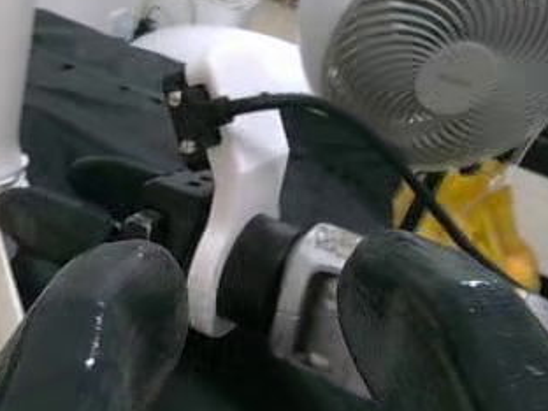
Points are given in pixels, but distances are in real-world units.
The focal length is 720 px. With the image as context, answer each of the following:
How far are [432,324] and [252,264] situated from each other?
22.5 centimetres

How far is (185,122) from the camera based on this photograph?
30.5 centimetres

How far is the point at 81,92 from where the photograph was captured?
23.55 inches

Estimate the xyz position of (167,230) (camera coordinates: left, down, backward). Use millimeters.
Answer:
(48, 12, -315)

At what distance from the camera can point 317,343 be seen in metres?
0.293

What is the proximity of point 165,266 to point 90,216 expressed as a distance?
23.3 cm

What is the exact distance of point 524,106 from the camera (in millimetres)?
434

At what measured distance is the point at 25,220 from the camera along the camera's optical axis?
31.9 cm

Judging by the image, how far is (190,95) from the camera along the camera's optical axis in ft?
0.996

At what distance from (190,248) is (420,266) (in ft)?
0.757

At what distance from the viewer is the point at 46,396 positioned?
0.197ft

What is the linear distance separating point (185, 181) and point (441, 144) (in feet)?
0.606

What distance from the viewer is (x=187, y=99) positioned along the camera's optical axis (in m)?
0.304

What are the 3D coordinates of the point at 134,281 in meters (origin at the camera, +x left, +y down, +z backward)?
(0.017, 0.009, -0.085)

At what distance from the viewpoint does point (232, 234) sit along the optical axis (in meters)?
0.301

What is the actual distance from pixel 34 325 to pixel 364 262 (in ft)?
0.152

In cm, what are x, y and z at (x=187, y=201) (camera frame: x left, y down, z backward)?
(3.8, -0.1, -31.1)

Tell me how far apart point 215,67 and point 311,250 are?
0.089m
